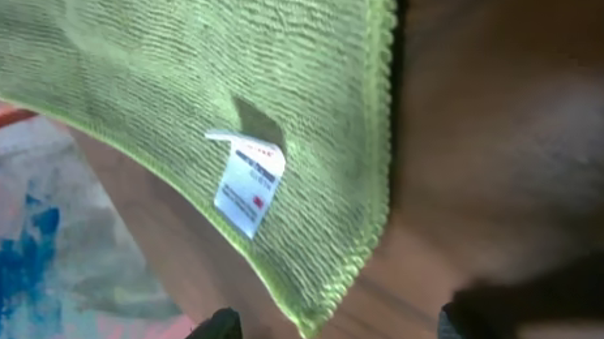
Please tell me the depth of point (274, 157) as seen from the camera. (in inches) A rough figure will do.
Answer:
5 inches
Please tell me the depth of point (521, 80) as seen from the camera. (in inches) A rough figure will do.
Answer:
2 inches
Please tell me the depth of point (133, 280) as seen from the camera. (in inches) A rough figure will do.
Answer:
60 inches
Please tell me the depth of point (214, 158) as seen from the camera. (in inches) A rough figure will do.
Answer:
6 inches
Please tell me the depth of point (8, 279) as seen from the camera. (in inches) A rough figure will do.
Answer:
58 inches
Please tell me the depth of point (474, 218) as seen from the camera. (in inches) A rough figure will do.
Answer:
3 inches
